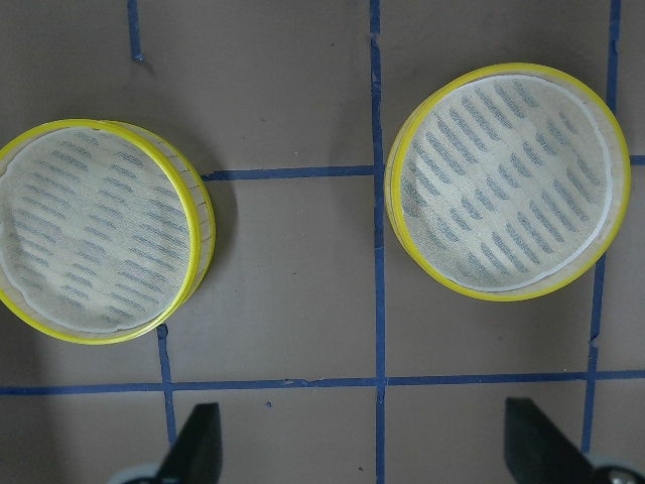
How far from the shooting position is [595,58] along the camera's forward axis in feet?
1.539

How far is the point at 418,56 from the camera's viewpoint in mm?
472

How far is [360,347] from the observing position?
52.8 centimetres

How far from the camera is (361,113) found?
483 millimetres

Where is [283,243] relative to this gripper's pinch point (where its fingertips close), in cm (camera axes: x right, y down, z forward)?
(-5.6, -5.6, 34.8)

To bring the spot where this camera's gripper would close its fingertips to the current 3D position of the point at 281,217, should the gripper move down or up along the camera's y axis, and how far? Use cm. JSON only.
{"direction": "up", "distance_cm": 8.4}

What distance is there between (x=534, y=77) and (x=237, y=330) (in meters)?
0.397

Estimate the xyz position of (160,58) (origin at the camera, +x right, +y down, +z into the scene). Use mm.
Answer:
(-166, -186, 476)

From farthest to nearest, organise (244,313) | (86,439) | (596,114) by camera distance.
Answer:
(86,439), (244,313), (596,114)

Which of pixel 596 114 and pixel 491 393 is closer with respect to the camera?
pixel 596 114

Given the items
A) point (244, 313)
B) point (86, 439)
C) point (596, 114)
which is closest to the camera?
point (596, 114)

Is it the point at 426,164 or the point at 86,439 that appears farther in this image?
the point at 86,439

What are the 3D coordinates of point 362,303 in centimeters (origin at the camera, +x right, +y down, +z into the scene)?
(4.2, 6.7, 51.9)

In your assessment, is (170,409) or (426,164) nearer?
(426,164)

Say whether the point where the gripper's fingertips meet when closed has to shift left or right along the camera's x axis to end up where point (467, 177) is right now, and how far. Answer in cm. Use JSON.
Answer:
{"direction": "right", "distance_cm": 13.1}

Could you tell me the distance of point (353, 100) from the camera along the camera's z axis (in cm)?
48.0

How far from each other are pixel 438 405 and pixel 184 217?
35.2 cm

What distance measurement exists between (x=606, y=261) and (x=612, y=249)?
14mm

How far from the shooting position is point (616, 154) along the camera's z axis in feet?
1.446

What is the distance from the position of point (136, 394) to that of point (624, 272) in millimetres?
564

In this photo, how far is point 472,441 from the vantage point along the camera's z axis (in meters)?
0.546

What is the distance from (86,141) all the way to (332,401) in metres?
0.382

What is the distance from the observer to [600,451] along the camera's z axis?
0.545 metres

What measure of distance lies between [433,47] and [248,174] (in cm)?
22.8

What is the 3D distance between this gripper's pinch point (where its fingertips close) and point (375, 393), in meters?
0.398

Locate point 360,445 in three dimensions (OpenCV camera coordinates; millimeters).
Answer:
(42, 238, 549)

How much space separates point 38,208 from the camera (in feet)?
1.565
